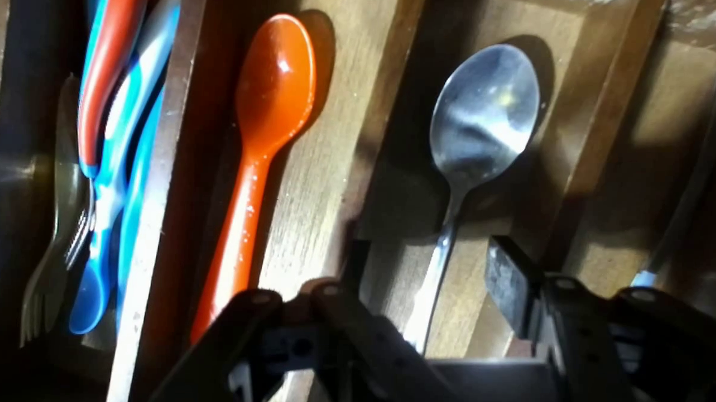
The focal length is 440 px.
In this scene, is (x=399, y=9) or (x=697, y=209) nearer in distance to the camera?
(x=399, y=9)

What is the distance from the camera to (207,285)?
20.2 centimetres

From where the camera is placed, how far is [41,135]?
182 mm

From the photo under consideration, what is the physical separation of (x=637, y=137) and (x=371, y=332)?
0.154 metres

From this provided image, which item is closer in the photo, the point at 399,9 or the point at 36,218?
the point at 399,9

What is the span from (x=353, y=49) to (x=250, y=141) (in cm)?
5.9

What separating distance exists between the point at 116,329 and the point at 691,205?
268 mm

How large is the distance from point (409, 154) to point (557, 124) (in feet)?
0.198

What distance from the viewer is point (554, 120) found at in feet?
0.596

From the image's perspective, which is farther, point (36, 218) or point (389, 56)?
point (36, 218)

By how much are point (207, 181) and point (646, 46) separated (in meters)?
0.170

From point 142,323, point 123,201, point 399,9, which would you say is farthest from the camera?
point 123,201

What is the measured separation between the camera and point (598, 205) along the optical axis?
7.53 inches

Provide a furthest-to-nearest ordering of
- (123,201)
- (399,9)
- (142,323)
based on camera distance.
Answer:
1. (123,201)
2. (142,323)
3. (399,9)

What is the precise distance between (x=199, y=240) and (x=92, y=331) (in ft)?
0.254

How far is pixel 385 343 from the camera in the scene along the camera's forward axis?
0.092 meters

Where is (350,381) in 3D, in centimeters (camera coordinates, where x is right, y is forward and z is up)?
(-0.2, 10.3, -4.3)

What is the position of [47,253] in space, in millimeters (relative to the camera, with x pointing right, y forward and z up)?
(-142, 199, -24)

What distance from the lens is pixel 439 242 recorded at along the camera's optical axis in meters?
0.199

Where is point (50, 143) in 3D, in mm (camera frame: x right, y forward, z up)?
(-131, 187, 25)

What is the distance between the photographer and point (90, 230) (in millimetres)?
200

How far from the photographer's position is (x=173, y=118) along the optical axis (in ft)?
0.524

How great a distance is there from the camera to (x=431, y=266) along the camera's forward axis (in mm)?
201
